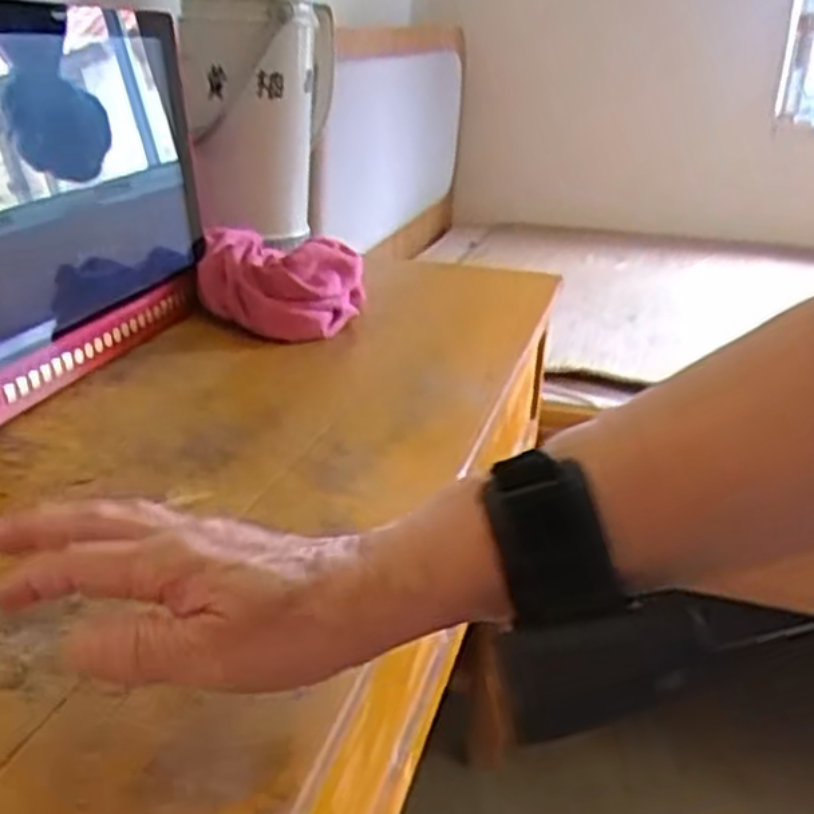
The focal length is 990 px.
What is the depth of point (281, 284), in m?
0.888
